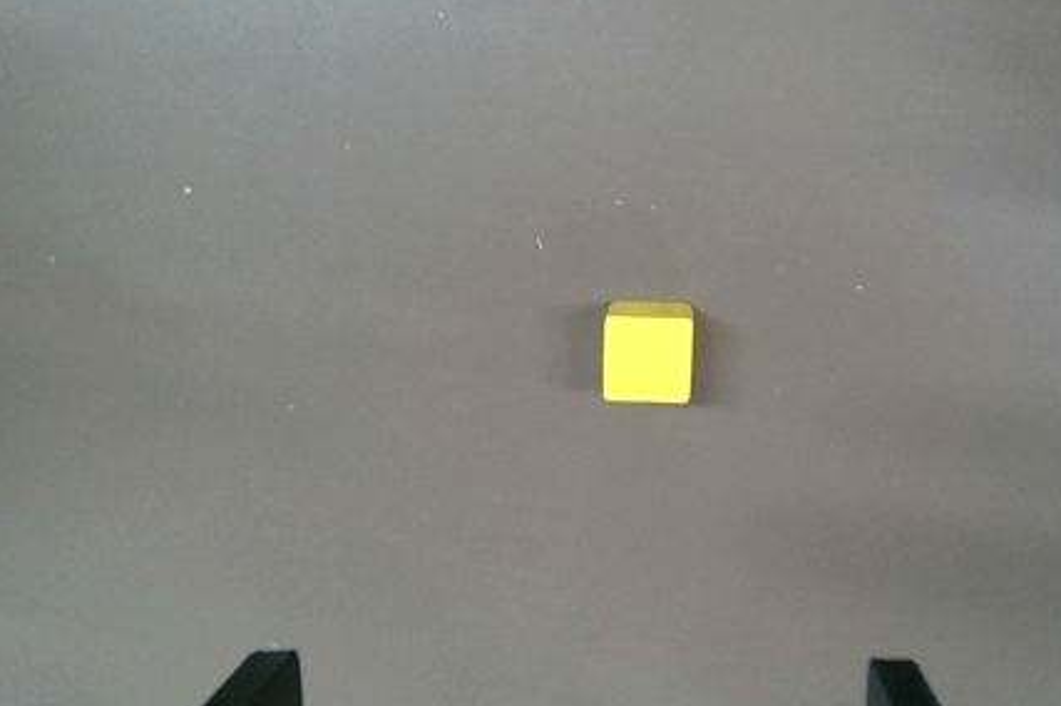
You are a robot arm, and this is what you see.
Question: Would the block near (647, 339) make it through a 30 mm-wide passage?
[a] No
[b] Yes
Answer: a

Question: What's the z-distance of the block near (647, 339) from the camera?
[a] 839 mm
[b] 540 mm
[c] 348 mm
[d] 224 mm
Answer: b

